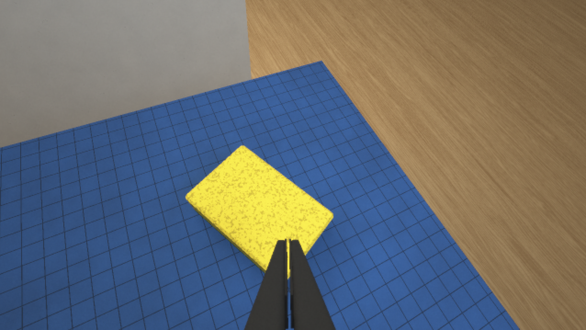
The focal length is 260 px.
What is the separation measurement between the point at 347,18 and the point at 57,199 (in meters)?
2.086

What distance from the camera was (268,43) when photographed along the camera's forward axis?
5.532ft

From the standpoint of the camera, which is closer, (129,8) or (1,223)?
(1,223)

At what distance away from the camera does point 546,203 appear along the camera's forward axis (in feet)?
4.204

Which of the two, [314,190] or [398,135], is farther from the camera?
[398,135]

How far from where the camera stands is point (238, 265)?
0.710ft

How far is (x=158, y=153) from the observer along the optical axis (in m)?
0.260

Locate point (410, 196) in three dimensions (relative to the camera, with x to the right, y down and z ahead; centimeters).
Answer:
(11.9, 3.2, 26.0)

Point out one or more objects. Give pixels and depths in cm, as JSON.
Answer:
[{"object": "sponge", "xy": [257, 207], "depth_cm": 20.7}]

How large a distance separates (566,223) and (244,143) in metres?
1.699

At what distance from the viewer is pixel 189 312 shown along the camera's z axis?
198 mm

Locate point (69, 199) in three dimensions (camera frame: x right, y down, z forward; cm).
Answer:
(-20.1, 3.1, 23.1)

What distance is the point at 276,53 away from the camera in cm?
164.5

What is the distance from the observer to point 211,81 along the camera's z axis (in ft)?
2.376

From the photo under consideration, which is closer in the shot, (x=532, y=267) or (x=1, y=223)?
(x=1, y=223)

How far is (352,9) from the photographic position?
1951mm

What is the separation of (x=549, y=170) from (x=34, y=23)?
2.074 metres

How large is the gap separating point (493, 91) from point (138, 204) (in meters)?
2.066
